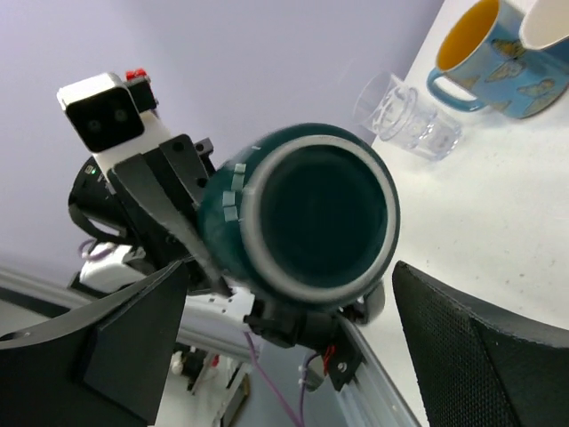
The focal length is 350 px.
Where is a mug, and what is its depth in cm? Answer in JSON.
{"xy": [512, 79], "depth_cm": 35.5}
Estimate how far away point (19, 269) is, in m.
0.729
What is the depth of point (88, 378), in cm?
7.6
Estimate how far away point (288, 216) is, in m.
0.128
